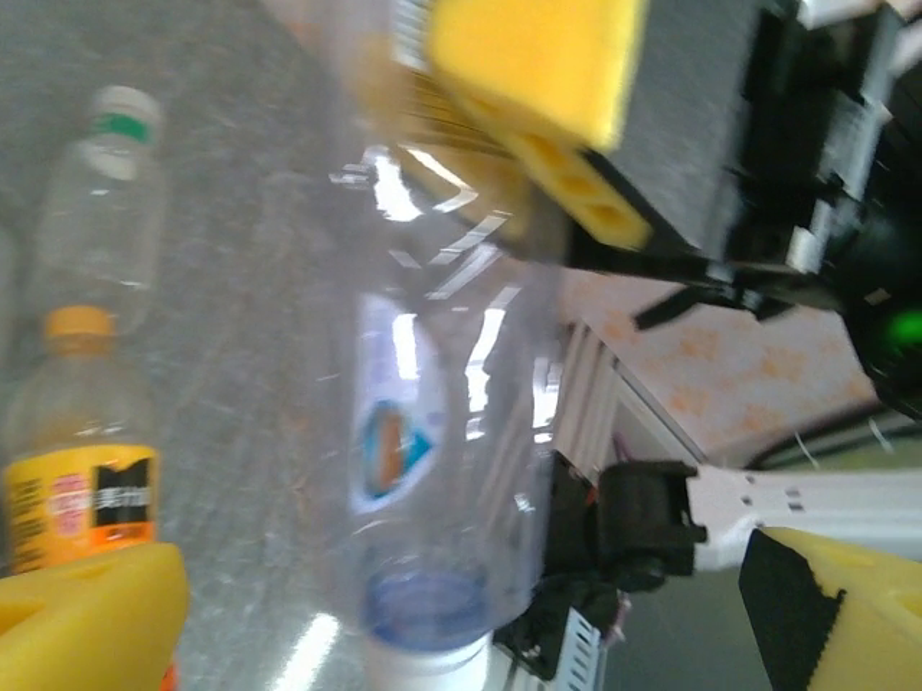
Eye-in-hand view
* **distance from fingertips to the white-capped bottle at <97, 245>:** 293 mm
